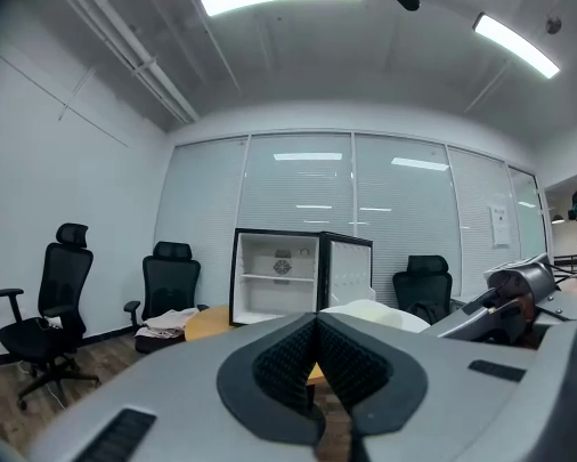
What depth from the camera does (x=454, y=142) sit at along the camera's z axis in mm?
1269

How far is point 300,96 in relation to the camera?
5.581 feet

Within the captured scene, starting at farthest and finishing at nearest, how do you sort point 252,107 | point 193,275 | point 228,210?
1. point 252,107
2. point 228,210
3. point 193,275

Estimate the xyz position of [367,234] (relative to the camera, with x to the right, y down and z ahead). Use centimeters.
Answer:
(65.2, 2.9, 132.3)

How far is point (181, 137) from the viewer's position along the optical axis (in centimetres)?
192.5

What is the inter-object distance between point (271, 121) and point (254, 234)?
1.523m

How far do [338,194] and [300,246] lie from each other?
74.0 centimetres

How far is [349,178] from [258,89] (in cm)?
167.8

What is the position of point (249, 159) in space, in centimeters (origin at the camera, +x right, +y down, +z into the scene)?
(-40.7, -71.9, 166.5)

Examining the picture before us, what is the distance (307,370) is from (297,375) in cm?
1.2

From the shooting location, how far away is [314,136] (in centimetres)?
158.7

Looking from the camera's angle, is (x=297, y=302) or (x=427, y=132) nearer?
(x=297, y=302)

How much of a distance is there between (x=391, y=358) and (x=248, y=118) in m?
2.242

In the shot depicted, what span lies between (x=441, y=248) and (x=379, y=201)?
72.5cm

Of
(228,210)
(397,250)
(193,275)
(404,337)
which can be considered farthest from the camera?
(228,210)

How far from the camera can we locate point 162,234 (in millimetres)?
1717

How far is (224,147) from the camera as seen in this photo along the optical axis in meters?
1.758

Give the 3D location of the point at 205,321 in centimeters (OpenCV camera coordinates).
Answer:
(-41.6, 43.8, 77.0)

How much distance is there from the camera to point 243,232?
30.40 inches

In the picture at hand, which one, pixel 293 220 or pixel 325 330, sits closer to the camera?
pixel 325 330

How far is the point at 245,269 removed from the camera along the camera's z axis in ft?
2.770

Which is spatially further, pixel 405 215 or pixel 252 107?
pixel 252 107

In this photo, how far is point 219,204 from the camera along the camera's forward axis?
1.629m
